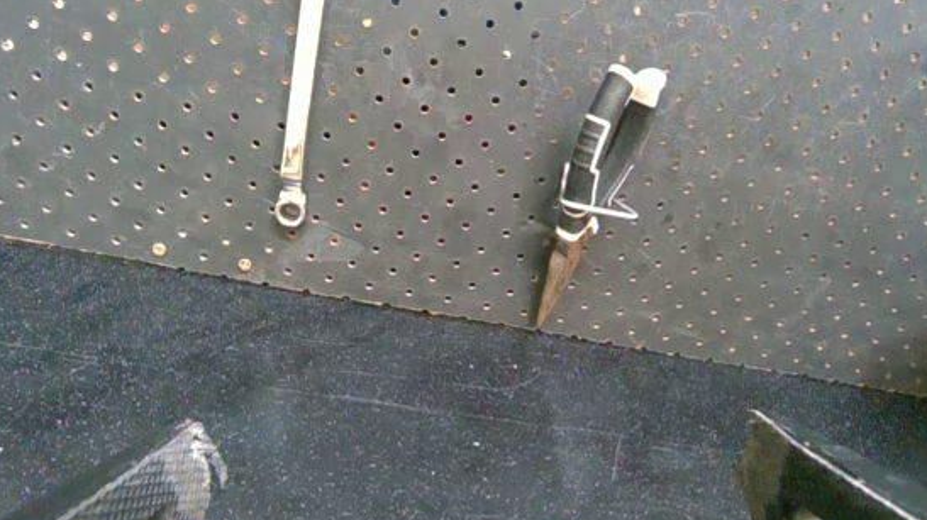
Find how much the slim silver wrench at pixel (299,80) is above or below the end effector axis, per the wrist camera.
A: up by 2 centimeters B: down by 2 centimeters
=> A: up by 2 centimeters
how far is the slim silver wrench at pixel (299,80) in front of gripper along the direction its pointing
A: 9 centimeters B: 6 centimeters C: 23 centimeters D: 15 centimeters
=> C: 23 centimeters
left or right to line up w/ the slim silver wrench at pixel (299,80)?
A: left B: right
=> A: left
